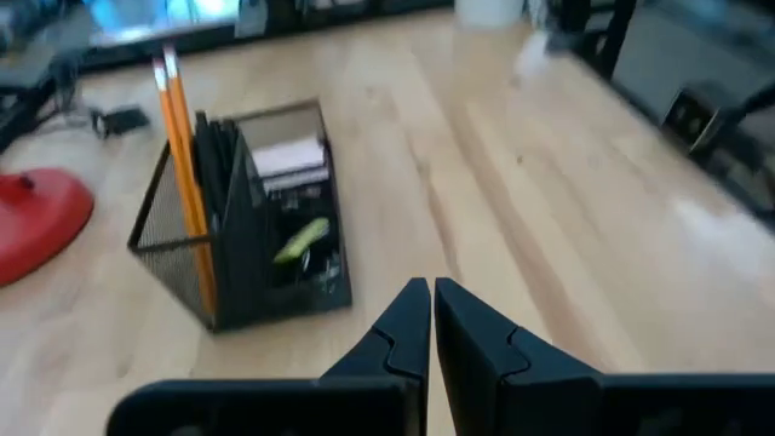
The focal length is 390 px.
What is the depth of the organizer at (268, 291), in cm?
27.6
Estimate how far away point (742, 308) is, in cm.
24.9
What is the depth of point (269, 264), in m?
0.282
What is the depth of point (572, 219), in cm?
31.4
